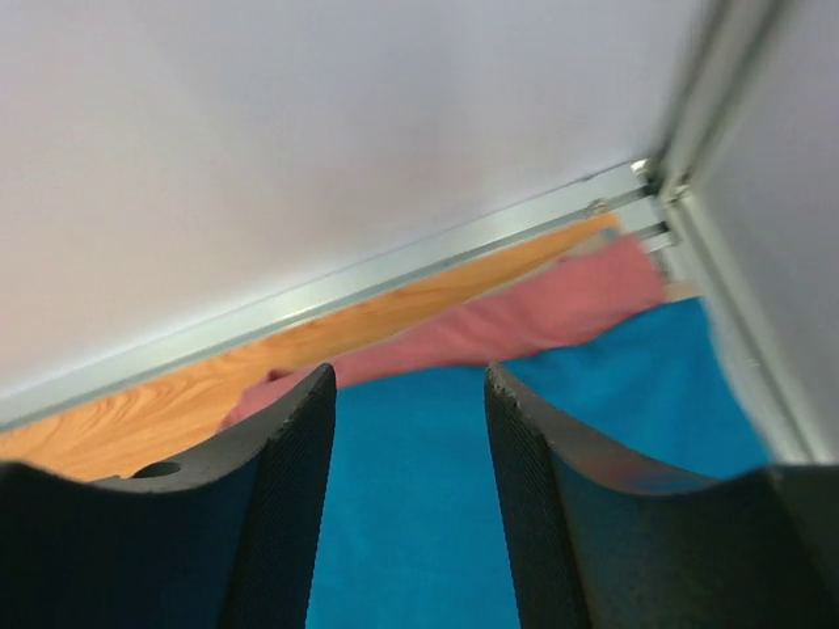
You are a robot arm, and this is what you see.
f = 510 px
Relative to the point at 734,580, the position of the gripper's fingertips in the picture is higher.
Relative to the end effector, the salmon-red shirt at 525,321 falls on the right.
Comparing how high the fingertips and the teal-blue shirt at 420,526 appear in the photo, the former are higher.
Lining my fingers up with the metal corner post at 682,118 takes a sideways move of 0.16 m to the right.
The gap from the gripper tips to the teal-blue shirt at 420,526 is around 0.12 m.
